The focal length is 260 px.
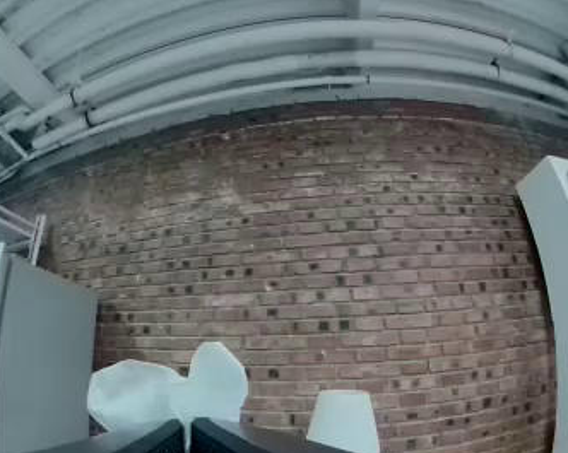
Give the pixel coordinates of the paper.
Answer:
(165, 392)

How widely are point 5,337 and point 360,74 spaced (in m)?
1.933

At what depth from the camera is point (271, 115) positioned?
1.477 m

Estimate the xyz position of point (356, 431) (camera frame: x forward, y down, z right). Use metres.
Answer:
(0.545, 0.490, 0.221)

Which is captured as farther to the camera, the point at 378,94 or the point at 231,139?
the point at 378,94

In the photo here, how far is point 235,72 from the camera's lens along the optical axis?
1251 millimetres

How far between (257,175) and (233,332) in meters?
0.742

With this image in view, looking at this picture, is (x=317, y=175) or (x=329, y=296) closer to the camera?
(x=329, y=296)

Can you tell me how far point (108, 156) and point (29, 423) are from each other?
149.3 cm

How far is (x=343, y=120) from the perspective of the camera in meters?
1.465

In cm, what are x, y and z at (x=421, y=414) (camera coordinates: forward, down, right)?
(82.6, 65.2, 57.6)

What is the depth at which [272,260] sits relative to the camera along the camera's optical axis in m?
1.079

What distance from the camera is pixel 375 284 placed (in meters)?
1.051

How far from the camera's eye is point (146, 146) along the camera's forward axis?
1.392 metres

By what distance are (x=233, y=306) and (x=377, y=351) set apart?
1.911 feet

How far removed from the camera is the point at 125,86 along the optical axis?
1219 mm

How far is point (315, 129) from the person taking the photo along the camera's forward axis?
1.427m
